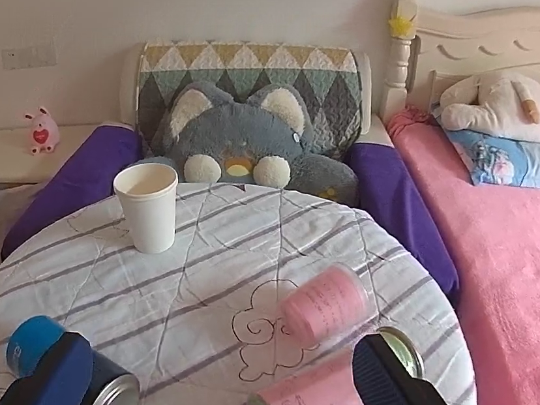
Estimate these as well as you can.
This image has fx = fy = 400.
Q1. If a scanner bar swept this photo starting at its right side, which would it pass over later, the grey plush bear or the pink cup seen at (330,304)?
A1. the grey plush bear

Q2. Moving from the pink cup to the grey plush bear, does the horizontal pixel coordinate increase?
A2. no

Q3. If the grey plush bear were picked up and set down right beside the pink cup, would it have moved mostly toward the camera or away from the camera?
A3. toward the camera

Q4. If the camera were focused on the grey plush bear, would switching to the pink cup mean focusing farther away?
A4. no

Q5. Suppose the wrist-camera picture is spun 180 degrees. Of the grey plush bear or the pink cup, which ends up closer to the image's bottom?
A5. the grey plush bear

